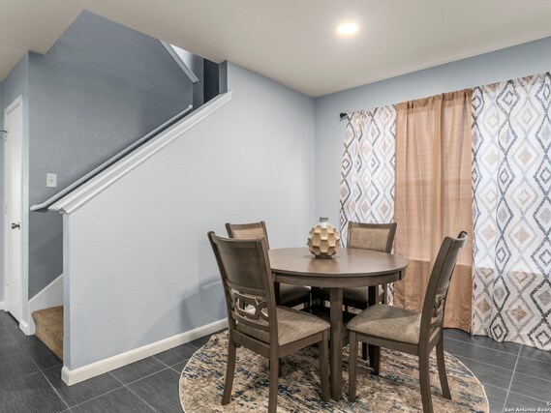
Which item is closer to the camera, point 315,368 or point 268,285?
point 268,285

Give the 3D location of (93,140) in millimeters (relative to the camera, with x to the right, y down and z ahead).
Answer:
(-1814, -656, 3307)

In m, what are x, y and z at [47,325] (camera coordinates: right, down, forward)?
(-1.79, 0.94, 2.61)

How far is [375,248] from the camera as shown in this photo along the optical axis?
2.86m

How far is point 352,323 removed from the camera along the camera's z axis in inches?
74.8

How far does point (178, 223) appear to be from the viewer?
2.72 metres

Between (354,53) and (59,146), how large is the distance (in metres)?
2.83

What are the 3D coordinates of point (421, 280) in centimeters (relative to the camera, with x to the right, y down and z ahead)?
(146, 73, 328)

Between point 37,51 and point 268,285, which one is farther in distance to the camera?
point 37,51

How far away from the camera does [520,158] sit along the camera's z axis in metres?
2.75

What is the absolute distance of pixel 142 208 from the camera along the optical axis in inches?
97.9

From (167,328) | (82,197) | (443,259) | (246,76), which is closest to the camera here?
(443,259)

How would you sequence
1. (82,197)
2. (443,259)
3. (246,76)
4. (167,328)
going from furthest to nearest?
(246,76) → (167,328) → (82,197) → (443,259)

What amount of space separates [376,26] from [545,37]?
1.42 meters

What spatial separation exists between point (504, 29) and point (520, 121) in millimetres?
750

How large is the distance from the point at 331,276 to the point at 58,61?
3117 millimetres

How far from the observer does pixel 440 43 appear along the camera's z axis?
276 centimetres

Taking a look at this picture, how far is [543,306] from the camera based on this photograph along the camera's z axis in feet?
8.58

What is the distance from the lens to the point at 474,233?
296cm

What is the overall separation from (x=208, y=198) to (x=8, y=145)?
86.1 inches

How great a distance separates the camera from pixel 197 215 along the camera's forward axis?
286 cm

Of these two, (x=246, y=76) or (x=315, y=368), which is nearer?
(x=315, y=368)

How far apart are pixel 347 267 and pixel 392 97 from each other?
7.65 ft
